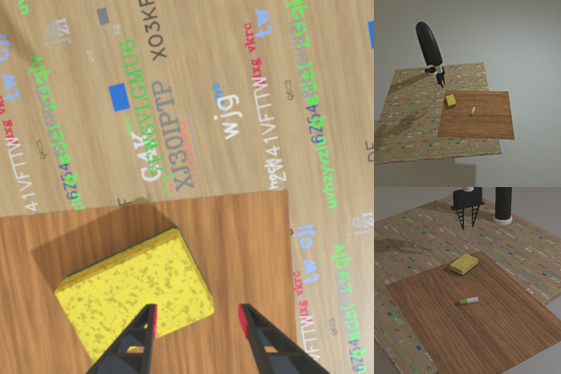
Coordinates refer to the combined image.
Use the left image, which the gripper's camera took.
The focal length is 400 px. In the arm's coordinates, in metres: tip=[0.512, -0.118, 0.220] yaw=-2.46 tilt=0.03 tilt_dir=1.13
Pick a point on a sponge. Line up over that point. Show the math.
Sponge: pixel (133, 285)
Going straight down, the gripper lands at: (192, 223)
Error right in the image ≈ -0.042 m
Error up in the image ≈ -0.036 m
Image right, in the arm's axes = (cos(yaw), sin(yaw)) = (cos(-2.46), sin(-2.46)) = (-0.777, -0.630)
Image up, in the arm's axes = (-sin(yaw), cos(yaw)) = (0.630, -0.777)
Move = error right × image right + error up × image up = -0.042 × (-0.777, -0.630) + (-0.036) × (0.630, -0.777) = (0.010, 0.054) m
Target = tip + move = (0.512, -0.118) + (0.010, 0.054) = (0.522, -0.064) m
Distance to move = √(0.010² + 0.054²) = 0.055 m
Lined up already (within 0.02 m)? 0.055 ≥ 0.02, so no
